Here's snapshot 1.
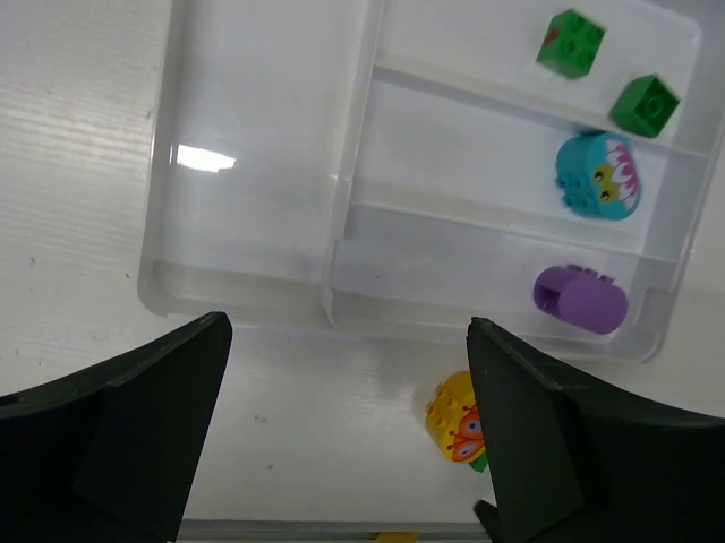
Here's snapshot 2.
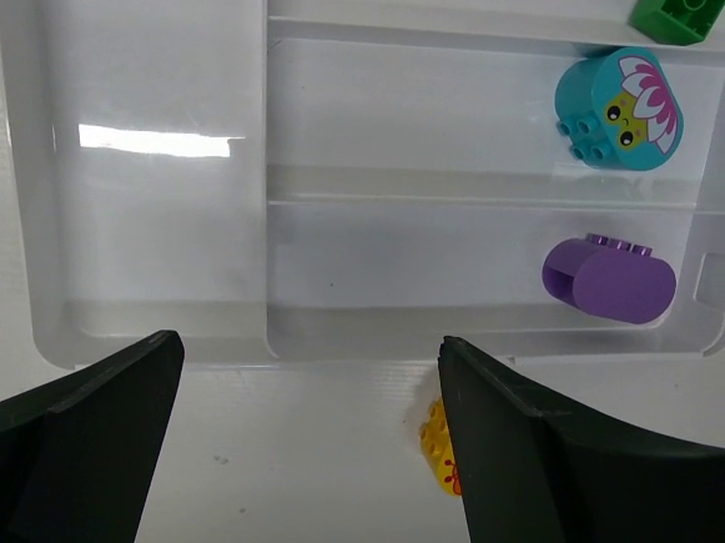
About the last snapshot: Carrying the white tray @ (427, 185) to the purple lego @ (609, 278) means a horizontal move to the right in the frame.
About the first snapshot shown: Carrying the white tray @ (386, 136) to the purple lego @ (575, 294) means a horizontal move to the right in the frame.
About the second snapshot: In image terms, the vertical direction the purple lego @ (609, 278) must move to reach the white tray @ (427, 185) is up.
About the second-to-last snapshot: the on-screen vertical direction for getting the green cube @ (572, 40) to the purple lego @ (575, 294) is down
